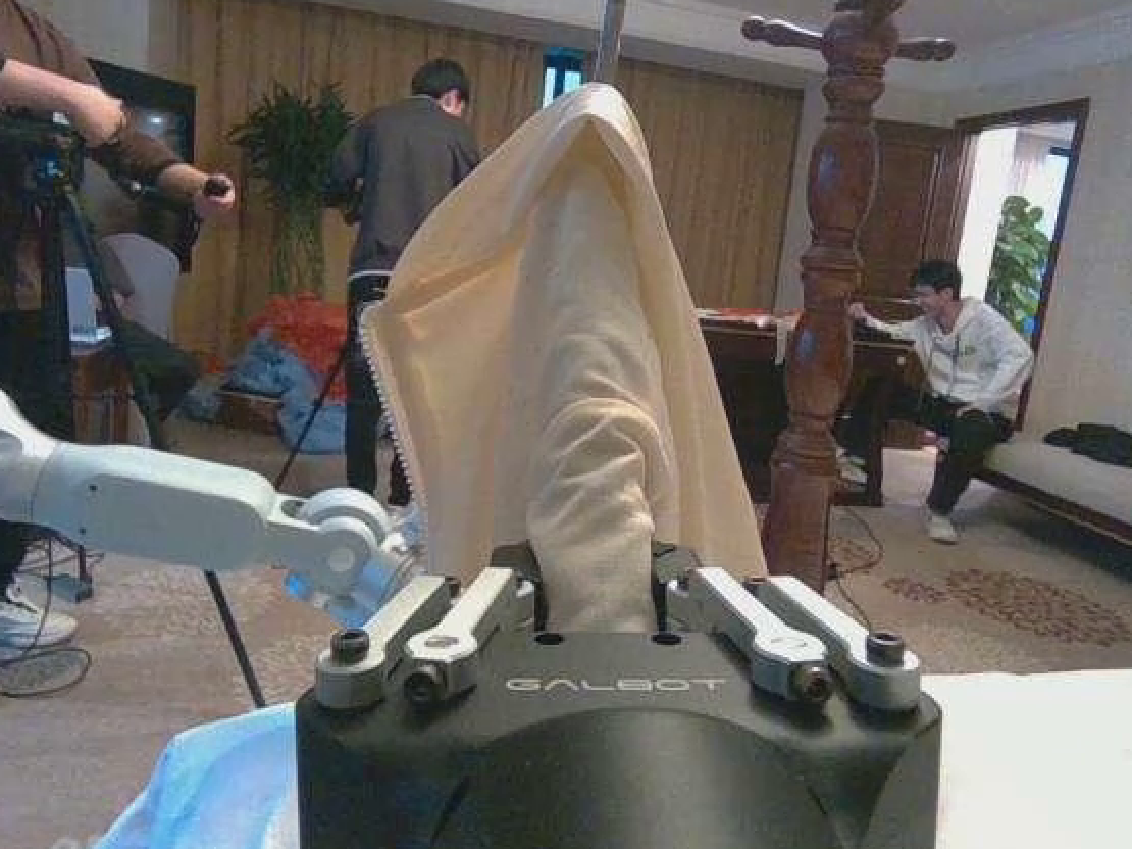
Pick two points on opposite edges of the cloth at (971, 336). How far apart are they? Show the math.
True size ≈ 41.7 cm
Edges: (927, 379), (996, 312)
Apparent size = sqrt((996 - 927)^2 + (379 - 312)^2) = 96 px
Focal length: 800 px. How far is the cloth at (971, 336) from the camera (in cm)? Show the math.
Distance = focal length * true size / apparent size = 800 * 41.7 / 96 = 347.5 cm
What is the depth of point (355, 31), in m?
4.56
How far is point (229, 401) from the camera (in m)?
3.94
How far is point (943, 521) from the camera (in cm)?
346.0
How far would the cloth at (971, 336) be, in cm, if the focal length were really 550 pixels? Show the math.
Distance = focal length * true size / apparent size = 550 * 41.7 / 96 = 238.9 cm
